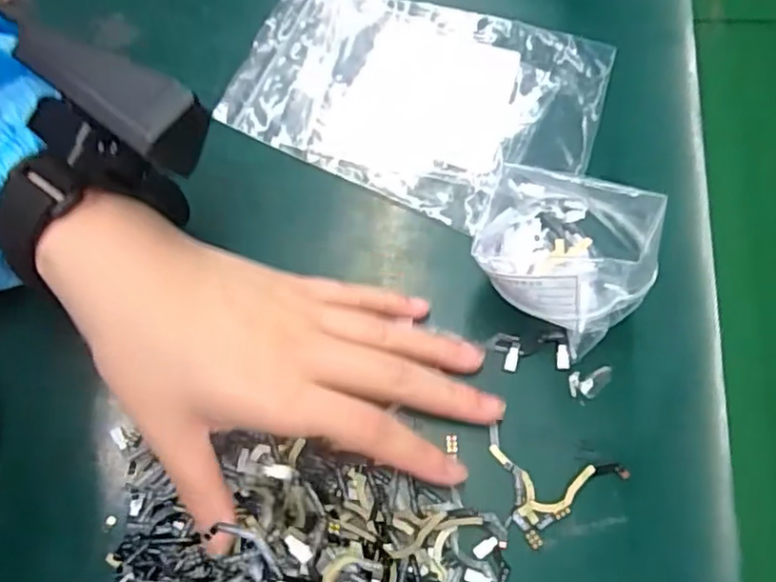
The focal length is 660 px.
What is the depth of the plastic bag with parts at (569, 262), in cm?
28.1
